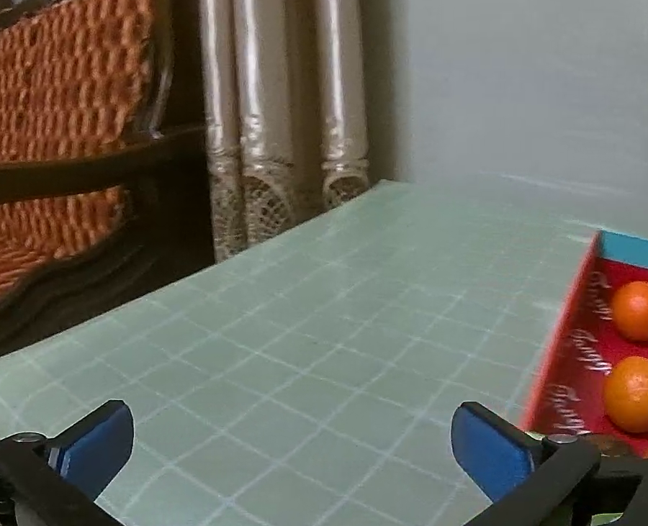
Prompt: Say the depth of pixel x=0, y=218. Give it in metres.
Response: 1.078 m

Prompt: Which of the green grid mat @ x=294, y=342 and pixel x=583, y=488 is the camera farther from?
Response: The green grid mat @ x=294, y=342

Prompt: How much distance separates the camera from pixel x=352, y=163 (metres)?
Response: 0.692 m

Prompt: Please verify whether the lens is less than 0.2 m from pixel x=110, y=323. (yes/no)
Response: No

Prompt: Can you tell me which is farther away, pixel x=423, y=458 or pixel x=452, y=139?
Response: Pixel x=452, y=139

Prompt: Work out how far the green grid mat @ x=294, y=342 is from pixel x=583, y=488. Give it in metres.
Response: 0.256 m

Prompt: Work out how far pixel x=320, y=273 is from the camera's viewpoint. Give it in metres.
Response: 0.421 m

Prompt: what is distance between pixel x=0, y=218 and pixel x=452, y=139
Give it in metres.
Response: 0.995 m

